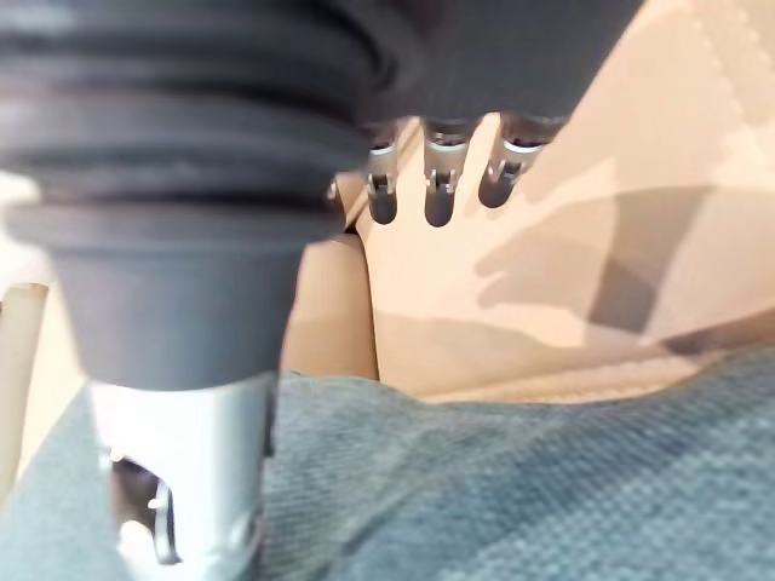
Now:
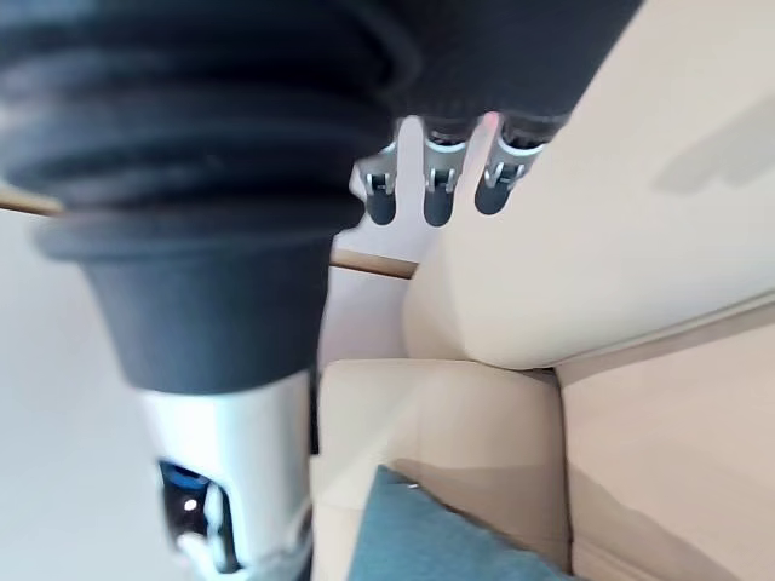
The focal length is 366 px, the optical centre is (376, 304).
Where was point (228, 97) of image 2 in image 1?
on the gripper
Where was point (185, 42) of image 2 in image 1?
on the gripper
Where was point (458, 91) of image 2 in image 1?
on the gripper
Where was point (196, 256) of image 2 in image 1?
on the gripper
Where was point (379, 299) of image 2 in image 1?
hidden
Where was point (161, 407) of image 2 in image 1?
on the gripper
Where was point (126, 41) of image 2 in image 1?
on the gripper
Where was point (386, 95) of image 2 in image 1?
on the gripper
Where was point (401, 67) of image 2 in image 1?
on the gripper
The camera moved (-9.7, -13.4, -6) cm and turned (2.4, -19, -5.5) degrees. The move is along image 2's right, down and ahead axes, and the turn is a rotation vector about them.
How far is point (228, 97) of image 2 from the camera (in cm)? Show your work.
Match in image 1: it moves with the camera, so can't triangulate
Estimated depth ≈ 4.9 cm
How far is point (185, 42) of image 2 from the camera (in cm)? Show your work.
Match in image 1: it moves with the camera, so can't triangulate
Estimated depth ≈ 4.6 cm
